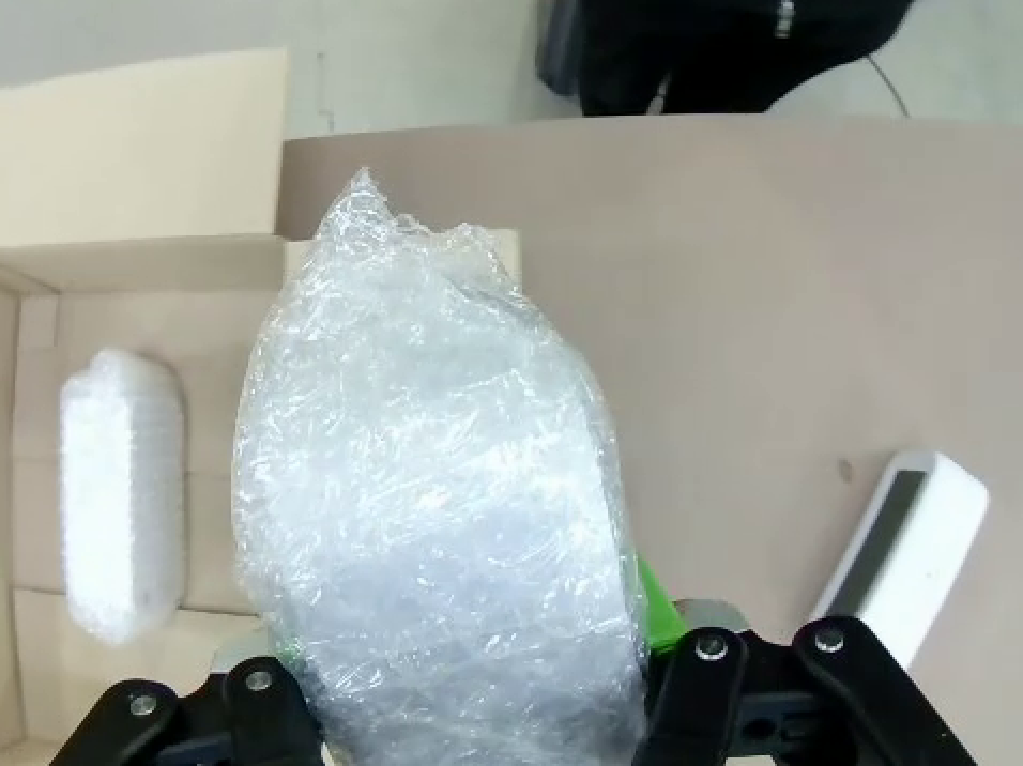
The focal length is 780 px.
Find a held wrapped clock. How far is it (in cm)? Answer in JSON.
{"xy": [431, 510], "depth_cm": 9.5}
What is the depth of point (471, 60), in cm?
144.3
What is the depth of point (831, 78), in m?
1.37
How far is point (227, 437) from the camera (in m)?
0.49
